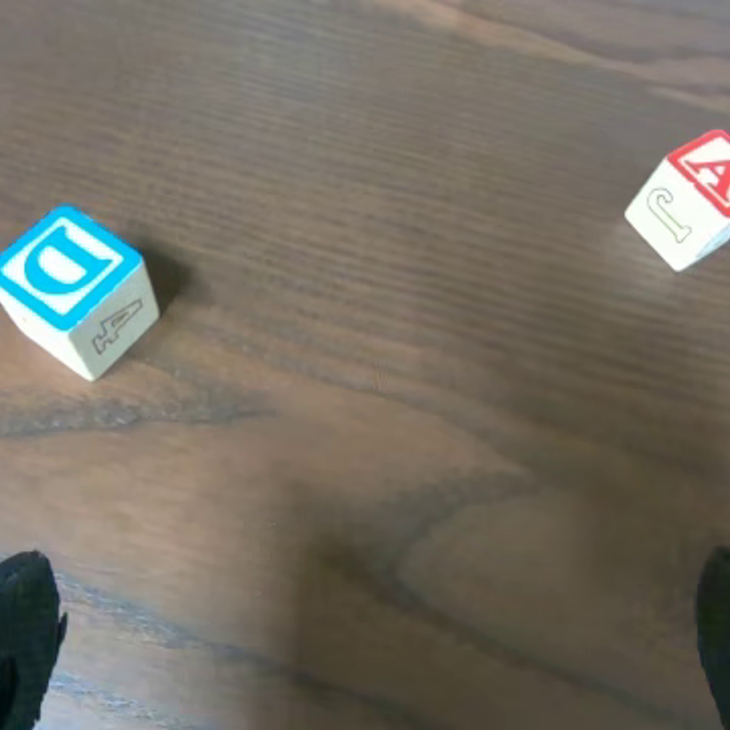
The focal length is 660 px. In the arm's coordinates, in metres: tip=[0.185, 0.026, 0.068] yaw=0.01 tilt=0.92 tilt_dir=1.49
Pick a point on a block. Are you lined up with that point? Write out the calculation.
Block: pixel (69, 282)
Where the gripper would land if it went straight down: (330, 647)
Offset right in the image ≈ -0.071 m
Offset up in the image ≈ 0.082 m
Image right, in the arm's axes = (cos(yaw), sin(yaw)) = (cos(0.01), sin(0.01)) = (1.000, 0.010)
Image up, in the arm's axes = (-sin(yaw), cos(yaw)) = (-0.010, 1.000)
Move = offset right × image right + offset up × image up = -0.071 × (1.000, 0.010) + 0.082 × (-0.010, 1.000) = (-0.072, 0.081) m
Target = tip + move = (0.185, 0.026) + (-0.072, 0.081) = (0.113, 0.107) m
Length of the move = √((-0.072)² + 0.081²) = 0.108 m
Lined up (within 0.02 m)? 0.108 ≥ 0.02, so no
